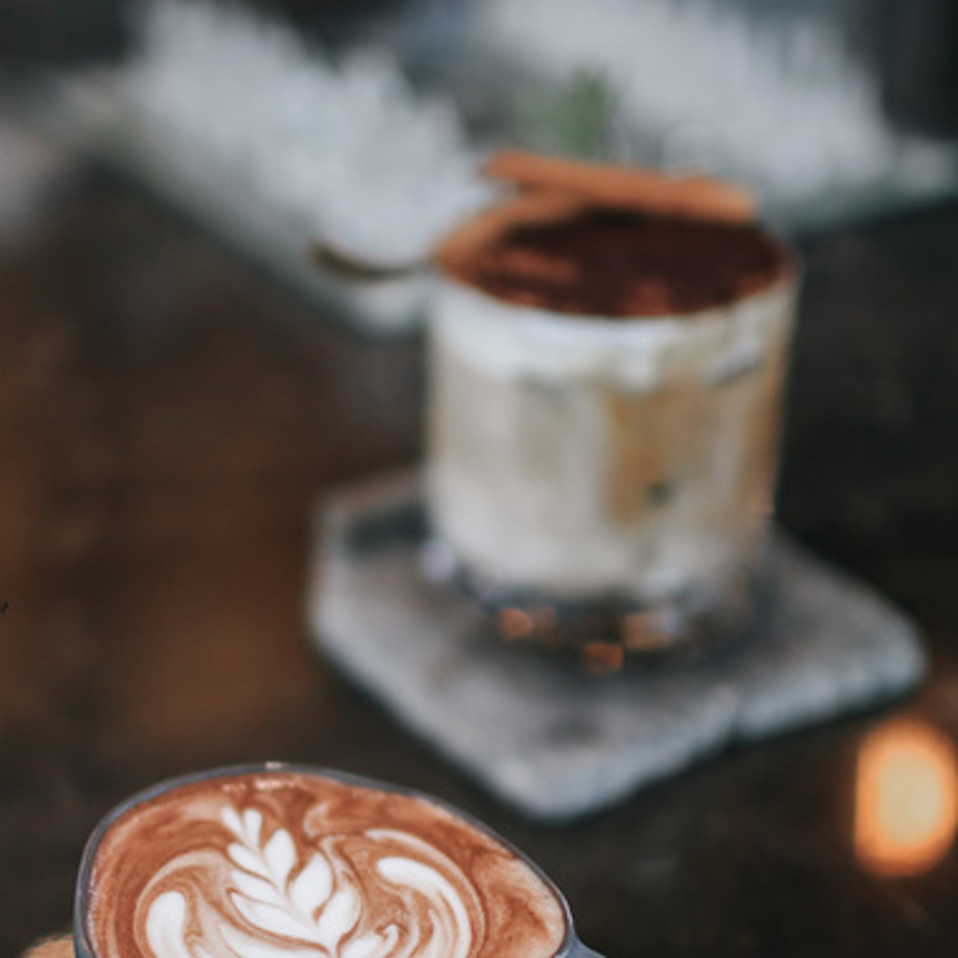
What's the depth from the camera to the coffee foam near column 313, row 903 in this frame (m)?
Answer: 0.569
